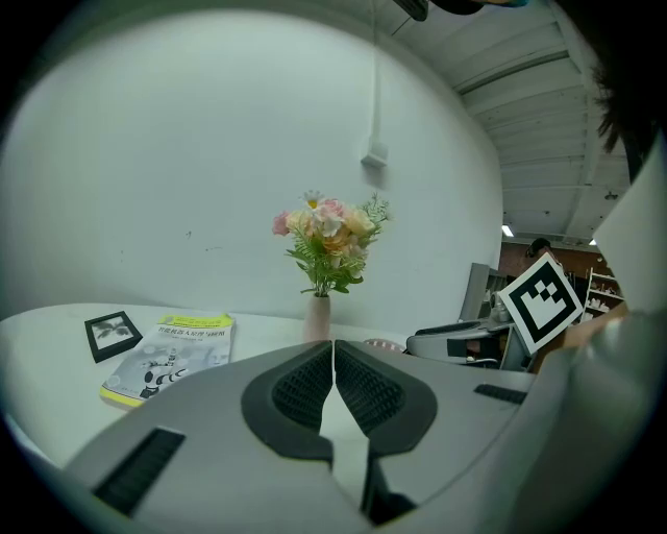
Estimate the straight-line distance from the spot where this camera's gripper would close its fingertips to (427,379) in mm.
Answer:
64

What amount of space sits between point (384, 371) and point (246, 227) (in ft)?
1.52

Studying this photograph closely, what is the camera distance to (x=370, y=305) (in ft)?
2.00

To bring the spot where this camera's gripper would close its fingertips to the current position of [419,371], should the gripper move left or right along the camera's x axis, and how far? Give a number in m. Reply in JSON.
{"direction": "right", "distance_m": 0.035}

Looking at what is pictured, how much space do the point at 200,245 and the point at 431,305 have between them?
1062mm

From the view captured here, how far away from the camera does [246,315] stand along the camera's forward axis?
43.5cm

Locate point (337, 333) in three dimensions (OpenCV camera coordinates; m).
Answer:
(0.011, 0.197, 0.441)

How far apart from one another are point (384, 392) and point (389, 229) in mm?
599

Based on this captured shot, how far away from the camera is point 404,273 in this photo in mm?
659

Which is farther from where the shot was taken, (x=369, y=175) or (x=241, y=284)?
(x=369, y=175)

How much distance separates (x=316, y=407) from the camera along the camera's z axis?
0.08m

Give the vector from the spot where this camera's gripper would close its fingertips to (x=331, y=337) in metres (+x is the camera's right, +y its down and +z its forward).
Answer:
(-0.012, 0.143, 0.303)

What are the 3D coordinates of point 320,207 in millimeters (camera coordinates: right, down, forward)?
(-16, -72, 185)

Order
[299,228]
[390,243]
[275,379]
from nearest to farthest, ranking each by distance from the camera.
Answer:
1. [275,379]
2. [299,228]
3. [390,243]

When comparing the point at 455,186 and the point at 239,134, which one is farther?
the point at 455,186

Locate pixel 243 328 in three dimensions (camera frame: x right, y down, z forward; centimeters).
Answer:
(-23.8, 16.4, 36.9)

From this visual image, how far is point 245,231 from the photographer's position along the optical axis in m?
0.41

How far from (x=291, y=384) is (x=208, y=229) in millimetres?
471

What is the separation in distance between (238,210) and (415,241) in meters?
0.69

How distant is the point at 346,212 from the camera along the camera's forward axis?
217 millimetres

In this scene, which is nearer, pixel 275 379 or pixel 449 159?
pixel 275 379

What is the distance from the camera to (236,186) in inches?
14.73

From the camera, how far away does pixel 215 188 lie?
0.35 m

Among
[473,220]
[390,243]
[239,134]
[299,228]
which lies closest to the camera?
[299,228]

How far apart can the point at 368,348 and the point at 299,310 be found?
0.44m

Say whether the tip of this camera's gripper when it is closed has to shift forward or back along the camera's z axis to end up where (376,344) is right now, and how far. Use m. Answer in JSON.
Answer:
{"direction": "forward", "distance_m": 0.129}

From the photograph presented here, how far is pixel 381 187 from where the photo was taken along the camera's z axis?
54.9 centimetres
